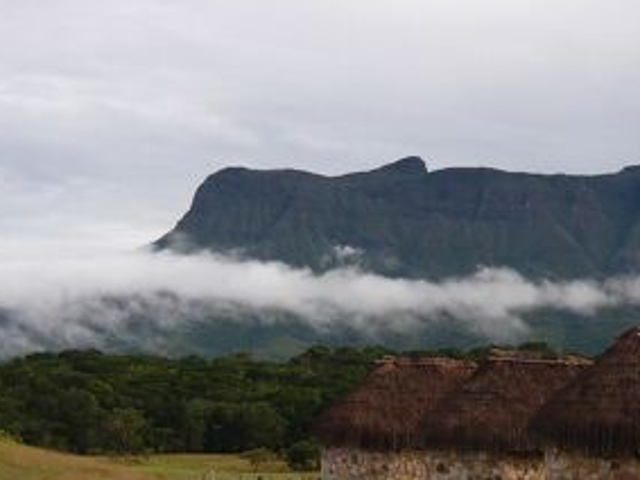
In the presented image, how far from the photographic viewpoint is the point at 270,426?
230ft

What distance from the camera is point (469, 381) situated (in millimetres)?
42553

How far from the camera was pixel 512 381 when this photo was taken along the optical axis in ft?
135

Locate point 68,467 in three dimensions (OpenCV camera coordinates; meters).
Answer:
(-10.96, 10.00, 56.32)

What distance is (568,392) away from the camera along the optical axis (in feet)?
113

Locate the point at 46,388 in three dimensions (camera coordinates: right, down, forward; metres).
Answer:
(-16.06, 8.80, 76.16)

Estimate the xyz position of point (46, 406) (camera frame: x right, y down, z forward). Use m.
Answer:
(-15.70, 9.64, 74.39)

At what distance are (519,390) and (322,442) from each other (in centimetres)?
851

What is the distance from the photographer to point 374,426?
43685mm

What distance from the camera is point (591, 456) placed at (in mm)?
33101

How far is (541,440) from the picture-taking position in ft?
111

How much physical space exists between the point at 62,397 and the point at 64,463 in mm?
16732

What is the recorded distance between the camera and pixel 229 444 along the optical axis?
72206mm

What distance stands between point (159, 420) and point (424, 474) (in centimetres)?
3350

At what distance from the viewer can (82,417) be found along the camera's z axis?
7176cm
